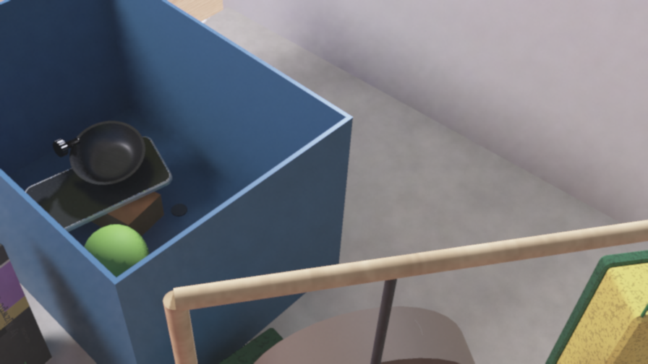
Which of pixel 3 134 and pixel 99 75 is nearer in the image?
pixel 3 134

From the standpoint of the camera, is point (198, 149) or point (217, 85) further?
point (198, 149)

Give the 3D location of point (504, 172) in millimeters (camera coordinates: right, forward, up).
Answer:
(231, 934, 12)

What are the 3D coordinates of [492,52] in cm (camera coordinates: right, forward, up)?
(20.1, 87.1, 15.5)

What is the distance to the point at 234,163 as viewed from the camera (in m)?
0.859

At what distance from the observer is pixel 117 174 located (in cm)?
82.5

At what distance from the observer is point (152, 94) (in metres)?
0.913

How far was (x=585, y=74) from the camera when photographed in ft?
2.639

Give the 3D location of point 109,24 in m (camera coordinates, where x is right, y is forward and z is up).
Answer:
(-0.259, 0.883, 0.191)

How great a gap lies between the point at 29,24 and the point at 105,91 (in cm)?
15.3

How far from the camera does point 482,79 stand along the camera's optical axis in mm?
904

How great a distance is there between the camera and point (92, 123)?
949 millimetres

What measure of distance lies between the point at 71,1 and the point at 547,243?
2.375 feet

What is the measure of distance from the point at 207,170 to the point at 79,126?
0.588ft

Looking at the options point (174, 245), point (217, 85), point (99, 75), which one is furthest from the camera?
point (99, 75)

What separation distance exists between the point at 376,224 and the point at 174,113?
0.283 metres

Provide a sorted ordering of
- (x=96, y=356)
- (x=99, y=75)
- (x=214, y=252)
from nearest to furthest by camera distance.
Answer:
(x=214, y=252) < (x=96, y=356) < (x=99, y=75)

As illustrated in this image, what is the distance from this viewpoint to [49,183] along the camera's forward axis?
824 mm

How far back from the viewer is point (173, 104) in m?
0.889

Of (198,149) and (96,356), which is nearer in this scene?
(96,356)

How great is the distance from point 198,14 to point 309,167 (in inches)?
74.86

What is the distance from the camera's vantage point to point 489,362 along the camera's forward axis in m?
0.744

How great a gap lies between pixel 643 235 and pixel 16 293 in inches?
21.61
